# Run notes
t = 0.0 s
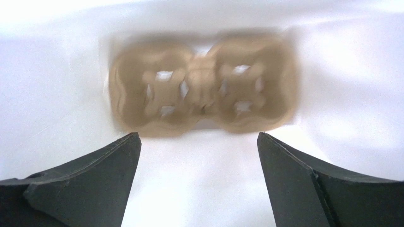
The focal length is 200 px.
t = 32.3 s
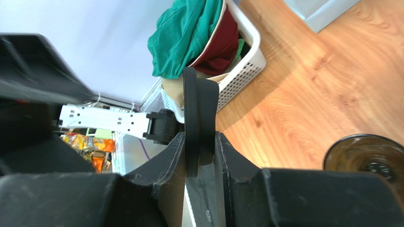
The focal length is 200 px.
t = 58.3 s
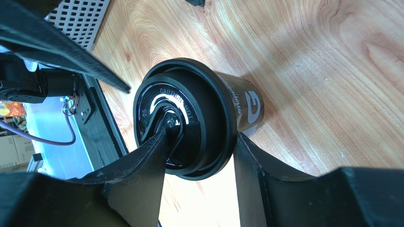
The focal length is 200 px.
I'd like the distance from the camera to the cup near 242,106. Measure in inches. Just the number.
5.9
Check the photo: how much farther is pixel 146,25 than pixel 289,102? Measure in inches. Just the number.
4.6
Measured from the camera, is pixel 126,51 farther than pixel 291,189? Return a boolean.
True
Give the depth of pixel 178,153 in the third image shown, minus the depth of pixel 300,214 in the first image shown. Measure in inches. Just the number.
2.1
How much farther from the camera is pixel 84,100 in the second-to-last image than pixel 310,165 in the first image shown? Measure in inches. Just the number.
2.0
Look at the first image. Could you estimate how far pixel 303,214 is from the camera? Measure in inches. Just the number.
3.3
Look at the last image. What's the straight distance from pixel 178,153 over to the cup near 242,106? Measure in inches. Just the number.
2.2
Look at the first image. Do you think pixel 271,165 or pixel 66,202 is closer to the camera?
pixel 66,202
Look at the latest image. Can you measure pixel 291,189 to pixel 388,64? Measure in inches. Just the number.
6.3
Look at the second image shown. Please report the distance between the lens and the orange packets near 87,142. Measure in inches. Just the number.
36.3
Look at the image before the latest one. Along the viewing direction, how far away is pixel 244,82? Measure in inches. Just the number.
18.5
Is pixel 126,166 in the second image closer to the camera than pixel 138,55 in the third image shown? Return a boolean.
False
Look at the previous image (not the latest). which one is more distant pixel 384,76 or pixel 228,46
pixel 228,46
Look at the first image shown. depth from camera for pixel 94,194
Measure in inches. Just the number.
3.4
